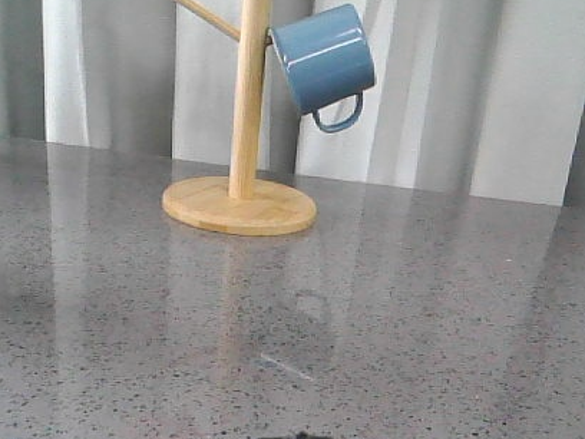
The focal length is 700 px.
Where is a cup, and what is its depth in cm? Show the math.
Position in the image: (323, 50)
Edge pixels: (288, 85), (372, 57)
Size in the image = √((372 − 288)² + (85 − 57)²) = 89 px
Physical size ≈ 6.9 cm
Distance = focal length × physical size / size in the image = 700 × 6.9 / 89 = 54.3 cm
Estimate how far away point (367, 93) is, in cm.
69.1
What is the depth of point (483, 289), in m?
0.497
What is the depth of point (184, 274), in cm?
46.5
